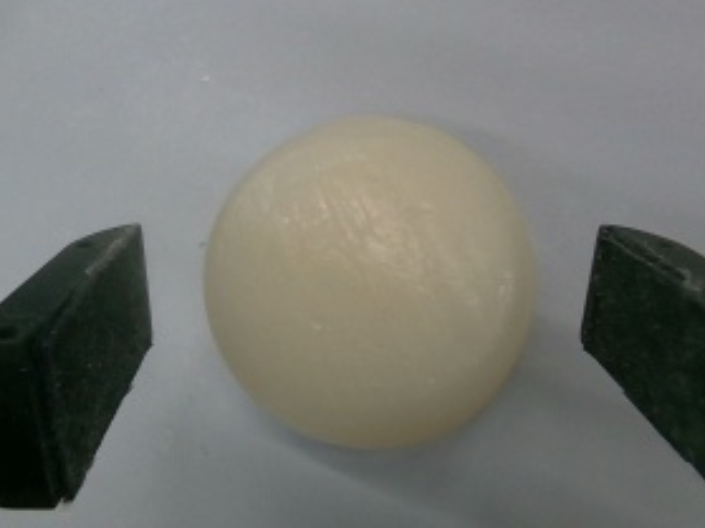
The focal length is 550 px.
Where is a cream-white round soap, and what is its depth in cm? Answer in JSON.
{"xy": [370, 269], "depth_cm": 10.0}
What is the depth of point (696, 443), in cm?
7.2
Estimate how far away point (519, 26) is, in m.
0.15
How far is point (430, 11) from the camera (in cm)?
15.5
